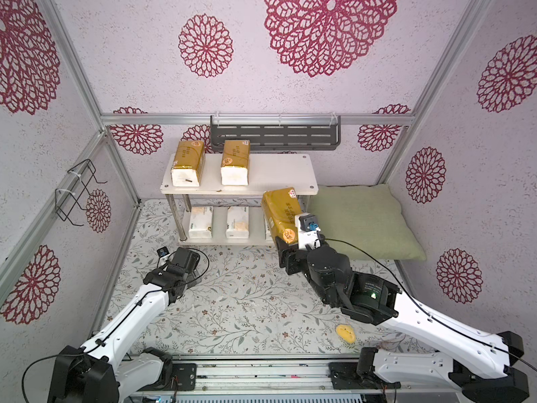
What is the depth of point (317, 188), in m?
0.788
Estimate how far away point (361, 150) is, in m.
1.096
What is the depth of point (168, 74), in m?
0.844
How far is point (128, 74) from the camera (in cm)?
84.4
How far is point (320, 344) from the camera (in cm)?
82.0
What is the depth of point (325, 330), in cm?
84.4
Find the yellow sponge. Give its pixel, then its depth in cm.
(348, 333), 81.7 cm
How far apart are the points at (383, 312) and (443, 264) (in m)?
0.620
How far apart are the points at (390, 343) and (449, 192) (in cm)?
53.4
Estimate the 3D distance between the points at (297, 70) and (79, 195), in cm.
83.1
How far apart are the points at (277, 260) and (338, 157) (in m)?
0.540
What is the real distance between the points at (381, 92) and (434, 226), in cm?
51.9
